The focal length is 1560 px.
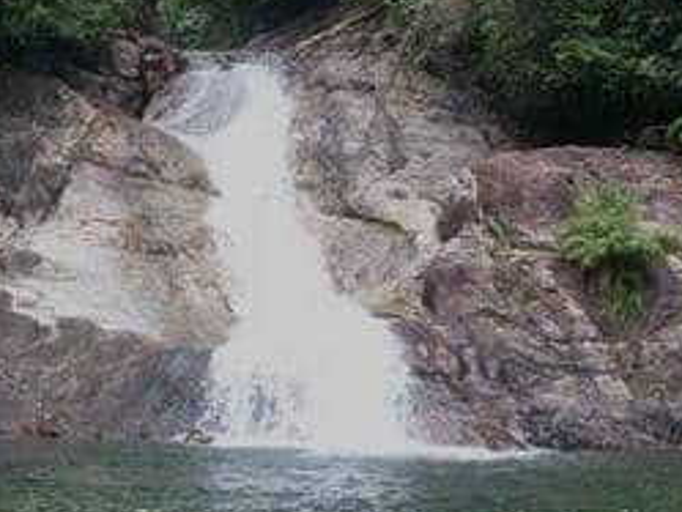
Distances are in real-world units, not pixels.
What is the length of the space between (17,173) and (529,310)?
11621mm

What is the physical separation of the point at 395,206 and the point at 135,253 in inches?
244

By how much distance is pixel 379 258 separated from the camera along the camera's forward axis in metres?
32.1

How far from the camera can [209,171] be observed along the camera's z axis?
35098 millimetres

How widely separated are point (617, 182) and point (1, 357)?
41.1ft

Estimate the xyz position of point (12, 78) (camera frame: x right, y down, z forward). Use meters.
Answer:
(-7.61, -4.12, 35.86)

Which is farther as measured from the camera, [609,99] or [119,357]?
[609,99]

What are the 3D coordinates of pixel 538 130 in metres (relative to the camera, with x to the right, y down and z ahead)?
(4.52, -2.89, 36.45)

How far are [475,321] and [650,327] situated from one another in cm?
313

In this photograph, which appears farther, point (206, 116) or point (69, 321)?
point (206, 116)

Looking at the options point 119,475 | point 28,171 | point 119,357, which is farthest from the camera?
point 28,171

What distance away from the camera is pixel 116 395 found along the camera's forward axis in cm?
2630

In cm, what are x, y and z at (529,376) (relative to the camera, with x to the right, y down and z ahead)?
(327, 210, 2729)

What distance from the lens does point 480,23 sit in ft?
116

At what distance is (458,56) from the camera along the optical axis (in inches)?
1495

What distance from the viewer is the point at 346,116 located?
36.9 m

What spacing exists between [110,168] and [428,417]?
34.8 ft

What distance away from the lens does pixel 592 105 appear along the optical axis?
35.3 m

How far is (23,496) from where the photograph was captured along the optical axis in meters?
17.9

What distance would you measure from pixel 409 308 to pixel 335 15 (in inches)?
773

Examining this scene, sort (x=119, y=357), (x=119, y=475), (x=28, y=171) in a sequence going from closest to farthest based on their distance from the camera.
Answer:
1. (x=119, y=475)
2. (x=119, y=357)
3. (x=28, y=171)

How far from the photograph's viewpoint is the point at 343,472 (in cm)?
2123
